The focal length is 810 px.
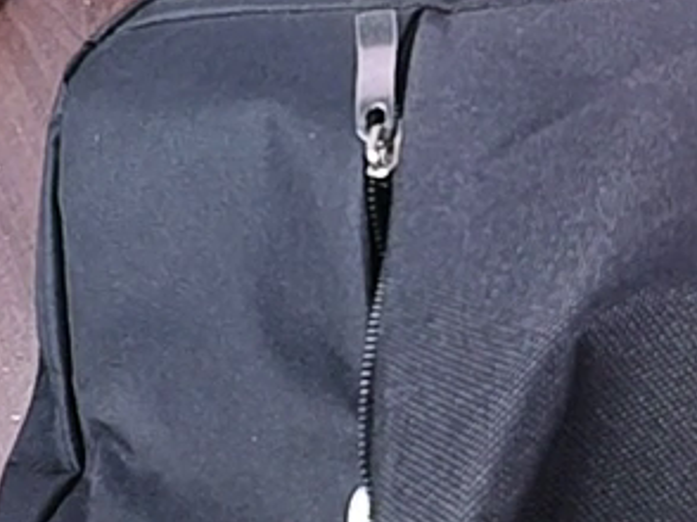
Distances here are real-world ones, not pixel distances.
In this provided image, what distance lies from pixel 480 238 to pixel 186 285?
8.1 centimetres

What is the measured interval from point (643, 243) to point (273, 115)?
86mm

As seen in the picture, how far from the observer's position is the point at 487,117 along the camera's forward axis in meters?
0.141

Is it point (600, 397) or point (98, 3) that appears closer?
point (600, 397)

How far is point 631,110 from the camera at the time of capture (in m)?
0.133

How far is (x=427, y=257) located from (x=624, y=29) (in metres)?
0.062

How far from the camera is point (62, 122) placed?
0.209 meters

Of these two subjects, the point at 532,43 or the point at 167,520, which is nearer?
the point at 532,43

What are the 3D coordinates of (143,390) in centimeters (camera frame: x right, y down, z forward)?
(-4.9, 3.1, 18.8)

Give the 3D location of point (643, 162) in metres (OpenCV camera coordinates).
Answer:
(0.049, -0.016, 0.126)

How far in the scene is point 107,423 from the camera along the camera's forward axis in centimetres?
19.5

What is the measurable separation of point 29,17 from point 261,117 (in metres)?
0.317

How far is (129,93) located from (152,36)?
17mm

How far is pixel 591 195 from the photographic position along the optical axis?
0.125 m

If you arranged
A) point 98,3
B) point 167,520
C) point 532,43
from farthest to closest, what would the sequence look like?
point 98,3, point 167,520, point 532,43

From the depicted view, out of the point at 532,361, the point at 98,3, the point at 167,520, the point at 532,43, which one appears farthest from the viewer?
the point at 98,3

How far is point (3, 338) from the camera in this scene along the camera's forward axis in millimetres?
348

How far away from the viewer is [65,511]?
193 mm

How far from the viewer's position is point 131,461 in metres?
0.187

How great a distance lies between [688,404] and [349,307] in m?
0.069

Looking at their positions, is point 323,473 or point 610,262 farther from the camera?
point 323,473

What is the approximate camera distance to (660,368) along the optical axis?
0.111 meters

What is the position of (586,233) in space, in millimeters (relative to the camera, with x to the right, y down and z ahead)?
(37, -4, 120)
